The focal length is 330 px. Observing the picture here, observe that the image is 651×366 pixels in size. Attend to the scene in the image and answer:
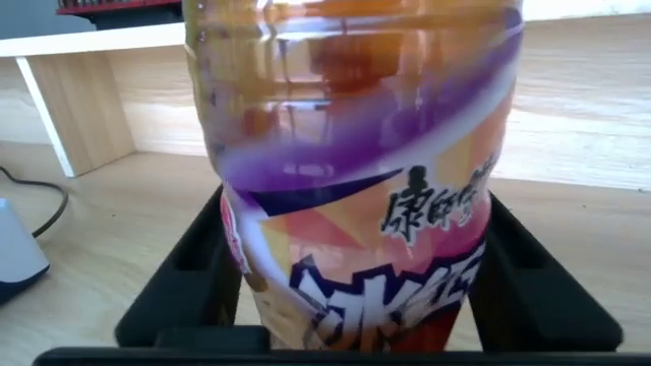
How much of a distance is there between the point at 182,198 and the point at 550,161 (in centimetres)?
40.9

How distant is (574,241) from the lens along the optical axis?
27.1cm

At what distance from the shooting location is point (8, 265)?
0.239 m

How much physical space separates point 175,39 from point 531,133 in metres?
0.388

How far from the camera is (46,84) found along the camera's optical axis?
0.411m

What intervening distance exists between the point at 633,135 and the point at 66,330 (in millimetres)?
507

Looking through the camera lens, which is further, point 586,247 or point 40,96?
point 40,96

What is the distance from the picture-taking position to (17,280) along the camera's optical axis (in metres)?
0.245

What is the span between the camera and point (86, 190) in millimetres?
415

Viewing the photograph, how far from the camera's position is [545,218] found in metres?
0.303

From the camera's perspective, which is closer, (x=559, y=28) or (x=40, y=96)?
(x=559, y=28)

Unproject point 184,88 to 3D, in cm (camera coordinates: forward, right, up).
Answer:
(46.1, -19.7, 13.5)

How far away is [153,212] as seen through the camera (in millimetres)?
351

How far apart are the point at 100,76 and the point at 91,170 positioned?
0.135 metres

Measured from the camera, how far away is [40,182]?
43.9cm

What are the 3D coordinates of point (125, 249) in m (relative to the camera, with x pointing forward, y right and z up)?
(0.294, -0.179, -0.057)

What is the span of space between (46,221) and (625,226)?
567mm

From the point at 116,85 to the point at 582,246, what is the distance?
60.0 cm

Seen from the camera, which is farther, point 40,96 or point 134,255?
point 40,96

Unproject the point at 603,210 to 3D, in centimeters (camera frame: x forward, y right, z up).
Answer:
(30.9, 26.1, -2.4)

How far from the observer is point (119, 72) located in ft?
1.573
